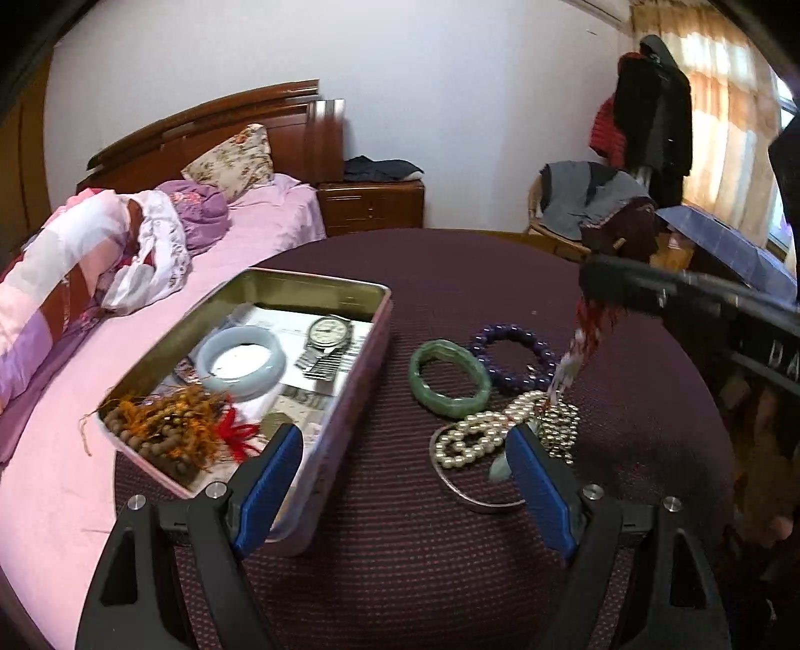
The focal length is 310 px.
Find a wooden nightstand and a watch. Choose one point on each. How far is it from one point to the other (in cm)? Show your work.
Wooden nightstand: pixel (351, 206), depth ≈ 140.3 cm
Watch: pixel (329, 337), depth ≈ 24.1 cm
Offset across the image ≈ 70.7 cm
Depth offset = 140.3 - 24.1 = 116.2 cm
Distance = √(offset across the image² + depth offset²) = √(70.7² + 116.2²) = 136.0 cm
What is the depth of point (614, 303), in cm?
9.7
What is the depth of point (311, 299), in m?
0.266
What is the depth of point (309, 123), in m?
1.214
